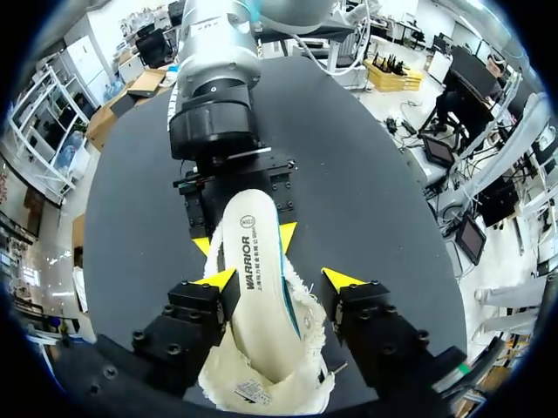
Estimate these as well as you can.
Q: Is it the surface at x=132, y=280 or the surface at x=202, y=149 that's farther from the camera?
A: the surface at x=132, y=280
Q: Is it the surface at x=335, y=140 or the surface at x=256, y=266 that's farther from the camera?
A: the surface at x=335, y=140
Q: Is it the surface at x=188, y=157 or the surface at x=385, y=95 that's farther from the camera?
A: the surface at x=385, y=95
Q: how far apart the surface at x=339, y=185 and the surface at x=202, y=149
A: 190 millimetres
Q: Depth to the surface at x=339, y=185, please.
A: 247 millimetres
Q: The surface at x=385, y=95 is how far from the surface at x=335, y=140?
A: 1997 millimetres
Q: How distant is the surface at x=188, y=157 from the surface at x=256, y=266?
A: 104 millimetres
